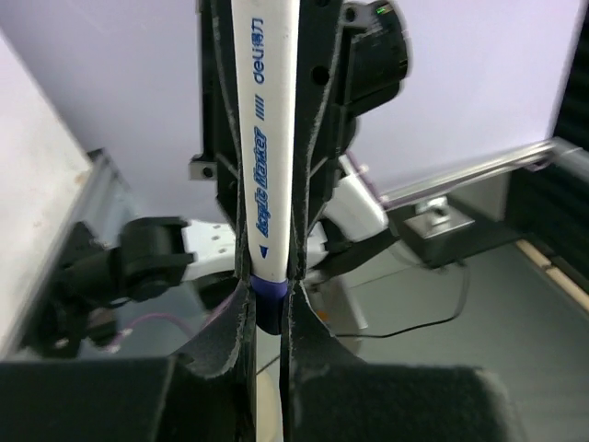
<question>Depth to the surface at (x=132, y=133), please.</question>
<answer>It's roughly 62.9 cm from the lens.</answer>
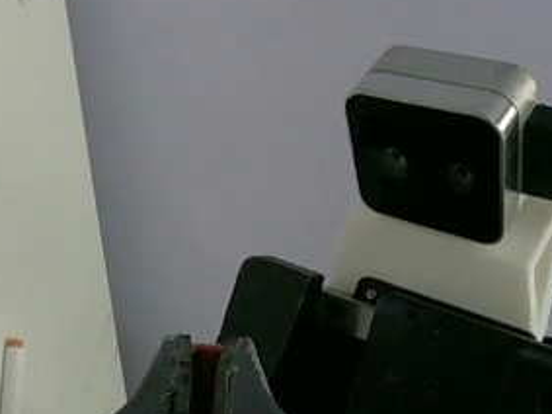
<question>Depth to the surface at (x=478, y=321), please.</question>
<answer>It's roughly 18.9 cm from the lens.</answer>
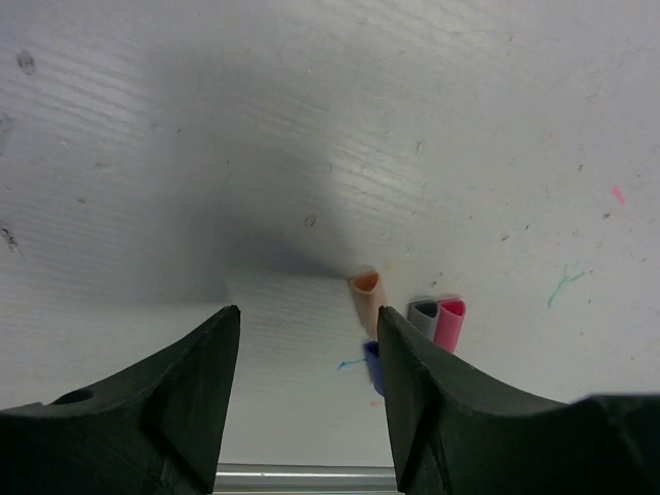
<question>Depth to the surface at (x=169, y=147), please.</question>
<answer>It's roughly 12.4 cm from the lens.</answer>
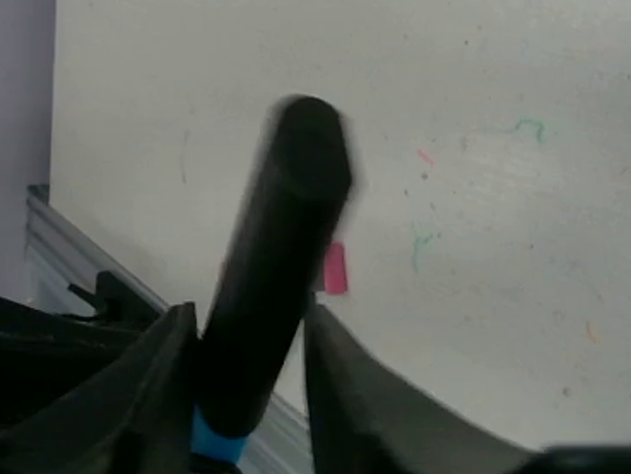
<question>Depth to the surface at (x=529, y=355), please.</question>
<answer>It's roughly 33.5 cm from the lens.</answer>
